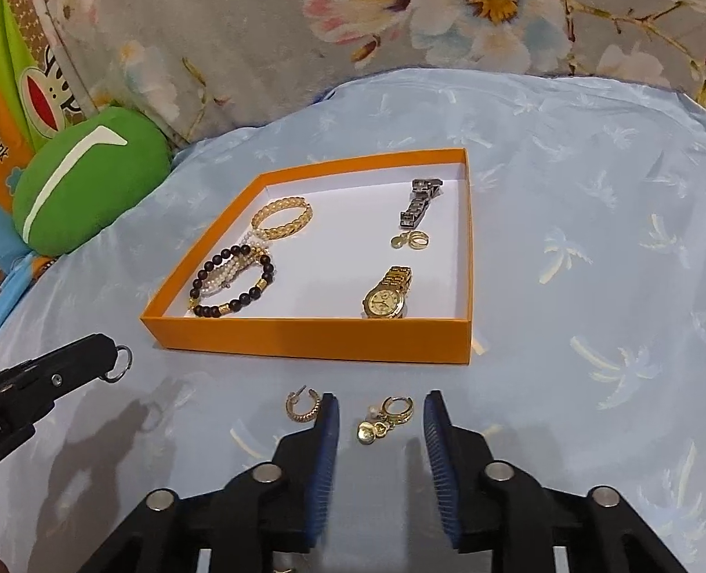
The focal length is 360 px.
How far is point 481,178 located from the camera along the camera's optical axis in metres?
0.300

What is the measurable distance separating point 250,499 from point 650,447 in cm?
15.6

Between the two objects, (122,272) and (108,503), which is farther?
(122,272)

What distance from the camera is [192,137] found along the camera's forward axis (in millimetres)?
604

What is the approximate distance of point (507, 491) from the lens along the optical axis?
6.4 centimetres

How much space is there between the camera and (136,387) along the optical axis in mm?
209

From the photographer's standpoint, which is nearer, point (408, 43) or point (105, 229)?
point (408, 43)

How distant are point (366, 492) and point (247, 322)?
0.336 feet

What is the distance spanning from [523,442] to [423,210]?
0.631ft

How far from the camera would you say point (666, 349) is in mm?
133

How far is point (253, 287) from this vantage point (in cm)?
24.5

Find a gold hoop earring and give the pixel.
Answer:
(301, 408)

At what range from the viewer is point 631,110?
0.300 m

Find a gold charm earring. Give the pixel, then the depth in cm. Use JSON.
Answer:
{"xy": [388, 415], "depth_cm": 15.5}

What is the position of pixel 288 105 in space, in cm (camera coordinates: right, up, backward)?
(-11.3, 30.5, -54.5)

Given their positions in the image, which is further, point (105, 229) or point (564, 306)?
point (105, 229)

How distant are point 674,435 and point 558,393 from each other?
6.5 cm

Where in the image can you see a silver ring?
(120, 364)

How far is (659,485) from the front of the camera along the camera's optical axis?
8.9 centimetres

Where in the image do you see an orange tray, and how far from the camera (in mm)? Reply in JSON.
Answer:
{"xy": [308, 342], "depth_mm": 180}

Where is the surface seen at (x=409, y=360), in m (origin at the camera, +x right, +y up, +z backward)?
(0.028, -0.036, -0.172)
